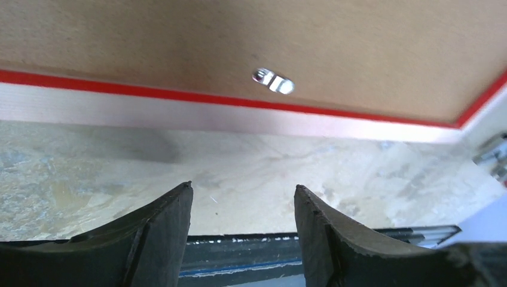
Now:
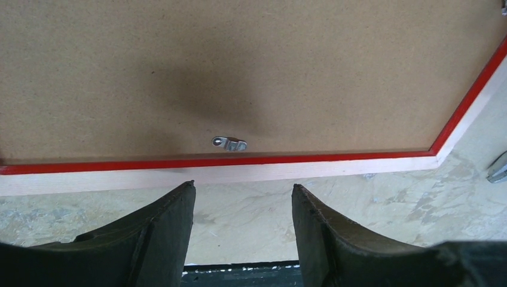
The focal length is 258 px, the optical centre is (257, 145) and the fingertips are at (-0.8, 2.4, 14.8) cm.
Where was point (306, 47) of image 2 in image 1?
out of view
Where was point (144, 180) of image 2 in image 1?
[149, 116]
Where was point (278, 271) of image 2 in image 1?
[267, 243]
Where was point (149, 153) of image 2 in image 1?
[168, 76]
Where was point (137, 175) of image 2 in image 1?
[140, 107]
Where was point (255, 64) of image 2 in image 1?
out of view
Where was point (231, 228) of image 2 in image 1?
[235, 194]
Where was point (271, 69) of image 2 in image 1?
out of view
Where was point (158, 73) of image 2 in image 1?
out of view
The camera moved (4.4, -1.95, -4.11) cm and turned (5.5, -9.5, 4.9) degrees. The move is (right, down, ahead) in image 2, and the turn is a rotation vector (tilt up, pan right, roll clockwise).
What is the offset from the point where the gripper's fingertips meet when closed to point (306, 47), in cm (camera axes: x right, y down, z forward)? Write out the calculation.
In image 1: out of view, so can't triangulate
Estimated depth ~ 14.1 cm
Right of the camera = (x - centre x) * depth / focal length = (306 - 257) * 14.1 / 258 = 2.7 cm
Down from the camera = (y - centre y) * depth / focal length = (47 - 145) * 14.1 / 258 = -5.4 cm
From the fingertips = (right, down, depth) - fingertips = (2.7, -5.4, 14.1) - (-0.8, 2.4, 14.8) = (3.5, -7.8, -0.7) cm
Between the fingers? no
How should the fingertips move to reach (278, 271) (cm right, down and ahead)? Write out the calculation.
In image 1: (267, 243)
Lens distortion: small
Corrected for the turn = (267, 243) rotated by (-5.5, 9.5, -4.9) degrees = (322, 272)
Disparity in x = 322 - 278 = 44 px
Pixels from centre = 322 - 257 = 65 px
Depth = (focal length * move right - pixels from centre * move ahead) / disparity = (258 * 4.4 - 65 * (-4.11)) / 44 = (1135.2 - (-267.15)) / 44 = 1402.35 / 44 = 31.9 cm
Right of the camera = (x - centre x) * depth / focal length = (278 - 257) * 31.9 / 258 = 2.6 cm
Down from the camera = (y - centre y) * depth / focal length = (271 - 145) * 31.9 / 258 = 15.6 cm
From the fingertips = (right, down, depth) - fingertips = (2.6, 15.6, 31.9) - (-0.8, 2.4, 14.8) = (3.4, 13.2, 17.1) cm
Between the fingers? no
